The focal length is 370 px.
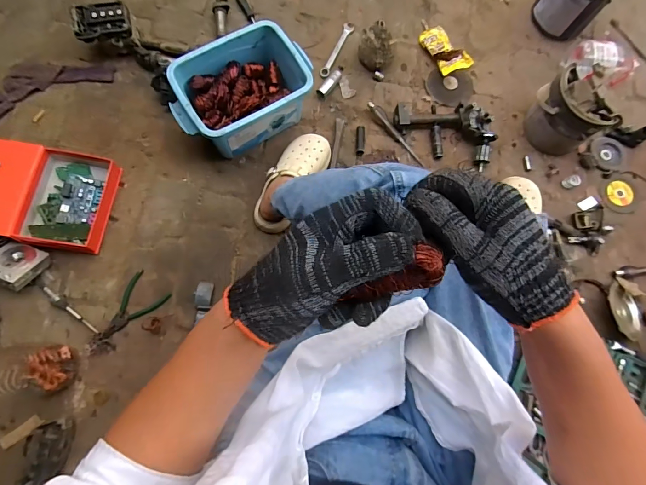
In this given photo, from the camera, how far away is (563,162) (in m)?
0.907

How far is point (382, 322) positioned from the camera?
0.417 meters

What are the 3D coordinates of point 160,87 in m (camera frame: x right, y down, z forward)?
(-0.370, -0.352, 0.844)

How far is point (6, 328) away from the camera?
2.570 feet

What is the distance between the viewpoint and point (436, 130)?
894 millimetres

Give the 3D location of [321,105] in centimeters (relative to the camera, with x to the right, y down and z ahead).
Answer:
(-0.4, -34.2, 91.7)

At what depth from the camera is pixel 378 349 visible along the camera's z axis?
441 mm

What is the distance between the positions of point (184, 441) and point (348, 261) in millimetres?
189

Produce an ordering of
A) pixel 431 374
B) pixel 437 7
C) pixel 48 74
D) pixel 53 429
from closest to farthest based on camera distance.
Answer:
pixel 431 374 < pixel 53 429 < pixel 48 74 < pixel 437 7

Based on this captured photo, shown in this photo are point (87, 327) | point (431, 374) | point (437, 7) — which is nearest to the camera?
point (431, 374)

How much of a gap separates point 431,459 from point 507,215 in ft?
1.054

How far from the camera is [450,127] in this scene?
909mm

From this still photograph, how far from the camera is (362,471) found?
38.2cm

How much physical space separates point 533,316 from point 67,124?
1.016 m

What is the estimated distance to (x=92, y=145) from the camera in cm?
85.8

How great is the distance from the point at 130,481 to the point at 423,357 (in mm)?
315

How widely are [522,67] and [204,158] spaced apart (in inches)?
33.04

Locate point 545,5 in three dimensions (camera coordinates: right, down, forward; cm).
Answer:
(55.7, -59.3, 91.3)

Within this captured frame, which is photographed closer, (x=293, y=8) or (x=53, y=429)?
(x=53, y=429)

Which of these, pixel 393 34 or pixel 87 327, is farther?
pixel 393 34

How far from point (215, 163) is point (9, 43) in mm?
561

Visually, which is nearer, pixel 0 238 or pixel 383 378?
pixel 383 378

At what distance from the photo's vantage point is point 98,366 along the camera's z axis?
77.2 cm
